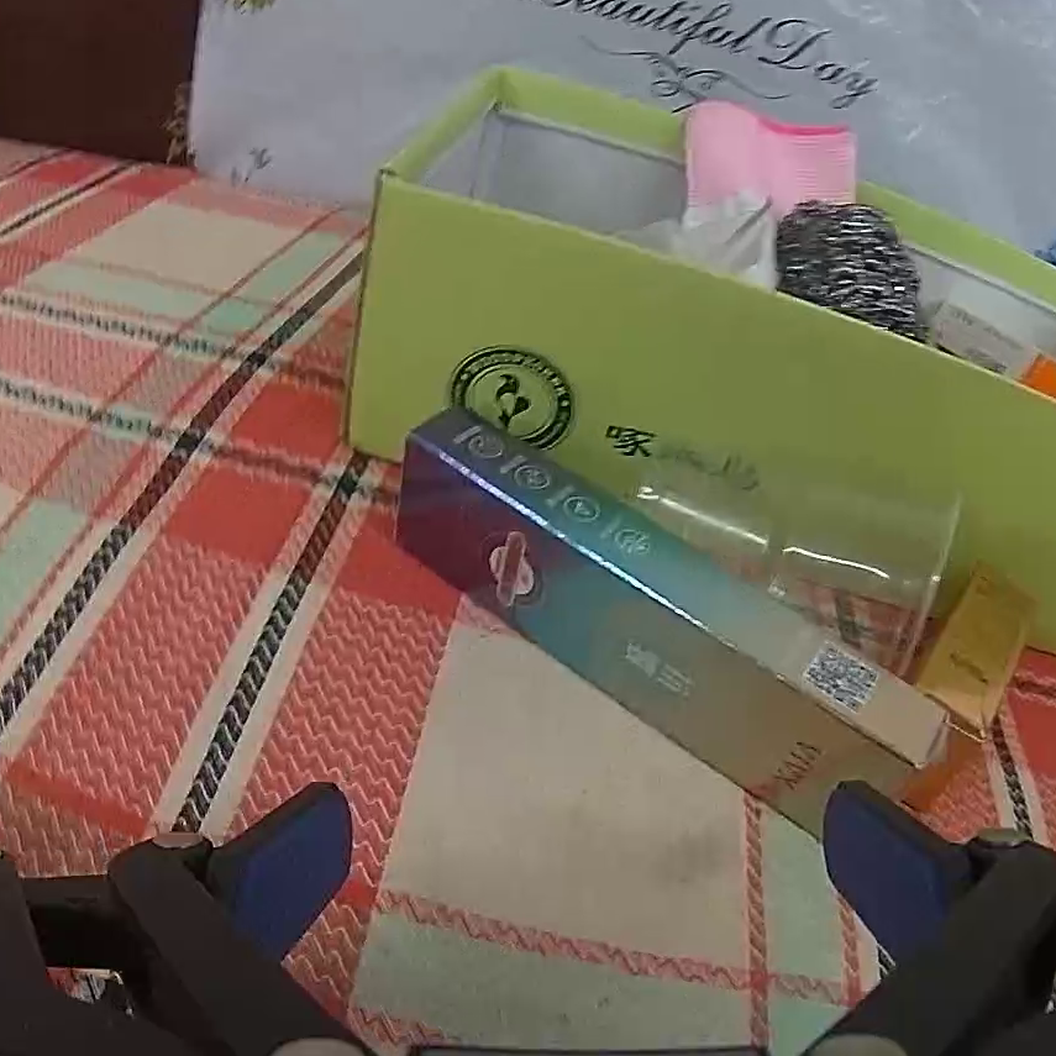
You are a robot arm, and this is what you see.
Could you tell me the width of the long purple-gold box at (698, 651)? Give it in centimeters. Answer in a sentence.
The long purple-gold box at (698, 651) is approximately 4.1 cm in width.
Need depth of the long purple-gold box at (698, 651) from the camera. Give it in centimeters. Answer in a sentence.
The long purple-gold box at (698, 651) lies at roughly 20.3 cm from the camera.
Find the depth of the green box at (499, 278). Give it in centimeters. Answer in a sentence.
The green box at (499, 278) appears at a camera distance of 22.6 cm.
